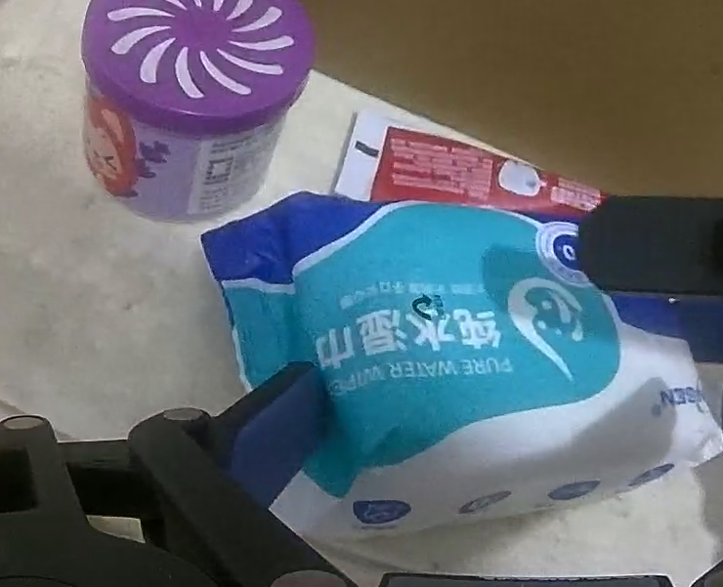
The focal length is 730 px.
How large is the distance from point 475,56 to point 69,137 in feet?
0.44

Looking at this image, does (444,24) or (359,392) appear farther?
(444,24)

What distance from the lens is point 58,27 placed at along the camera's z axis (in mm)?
230

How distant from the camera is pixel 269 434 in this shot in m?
0.12

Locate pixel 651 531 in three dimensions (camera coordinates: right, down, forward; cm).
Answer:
(8.8, 7.8, 20.8)

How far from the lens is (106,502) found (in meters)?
0.10

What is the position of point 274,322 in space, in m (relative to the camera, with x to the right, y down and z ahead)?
(-0.018, 0.006, 0.151)

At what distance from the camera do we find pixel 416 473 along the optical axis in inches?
5.41

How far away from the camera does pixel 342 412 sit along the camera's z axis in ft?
0.46

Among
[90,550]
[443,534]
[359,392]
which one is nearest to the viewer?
[90,550]

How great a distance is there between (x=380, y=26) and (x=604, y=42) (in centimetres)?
7.3

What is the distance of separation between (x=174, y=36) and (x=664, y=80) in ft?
0.52

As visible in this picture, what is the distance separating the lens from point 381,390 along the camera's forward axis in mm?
135

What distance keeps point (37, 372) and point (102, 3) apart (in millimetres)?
96

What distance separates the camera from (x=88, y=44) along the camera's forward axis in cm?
16.4

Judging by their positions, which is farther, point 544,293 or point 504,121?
point 504,121

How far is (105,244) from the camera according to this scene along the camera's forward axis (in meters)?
0.20

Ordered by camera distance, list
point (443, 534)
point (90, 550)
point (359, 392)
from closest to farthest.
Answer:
point (90, 550), point (359, 392), point (443, 534)

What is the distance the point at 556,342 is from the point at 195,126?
0.10 metres

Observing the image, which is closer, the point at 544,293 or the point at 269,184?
the point at 544,293

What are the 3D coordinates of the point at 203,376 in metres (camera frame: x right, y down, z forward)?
(-0.043, 0.023, 0.192)

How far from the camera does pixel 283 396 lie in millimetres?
127

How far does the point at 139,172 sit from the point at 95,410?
6.3cm
